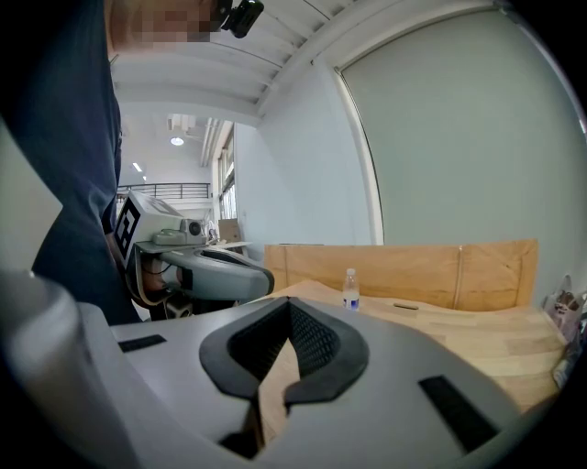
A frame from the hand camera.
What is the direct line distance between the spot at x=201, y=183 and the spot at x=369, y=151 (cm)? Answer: 721 cm
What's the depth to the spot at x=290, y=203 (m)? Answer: 1.36 m
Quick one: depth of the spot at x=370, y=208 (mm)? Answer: 775 mm
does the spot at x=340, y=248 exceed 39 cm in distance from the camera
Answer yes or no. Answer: yes
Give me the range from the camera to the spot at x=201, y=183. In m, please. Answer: 5.76 m
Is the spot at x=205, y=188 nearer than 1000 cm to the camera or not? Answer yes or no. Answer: yes
